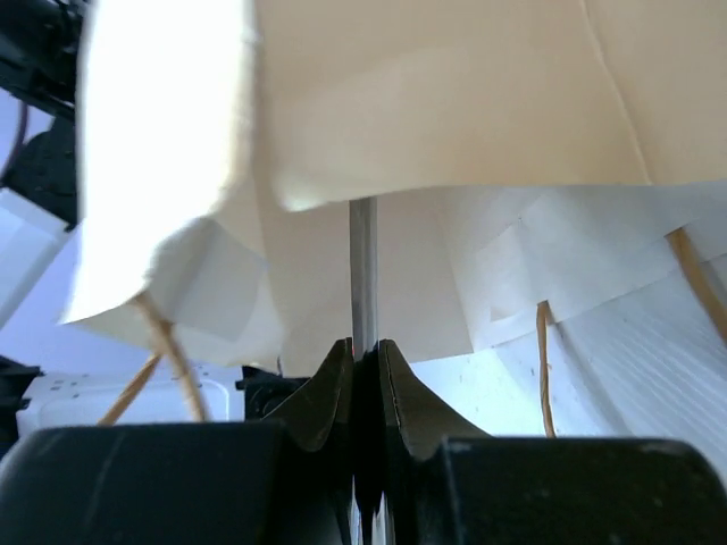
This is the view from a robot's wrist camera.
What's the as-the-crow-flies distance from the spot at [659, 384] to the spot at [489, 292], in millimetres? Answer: roughly 103 mm
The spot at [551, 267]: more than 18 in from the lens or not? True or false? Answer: false
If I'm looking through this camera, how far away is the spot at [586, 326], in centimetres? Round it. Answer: roughly 18 cm
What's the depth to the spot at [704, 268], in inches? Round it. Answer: roughly 5 in
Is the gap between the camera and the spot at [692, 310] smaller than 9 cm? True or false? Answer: false
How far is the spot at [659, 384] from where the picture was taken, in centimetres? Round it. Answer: roughly 15 cm
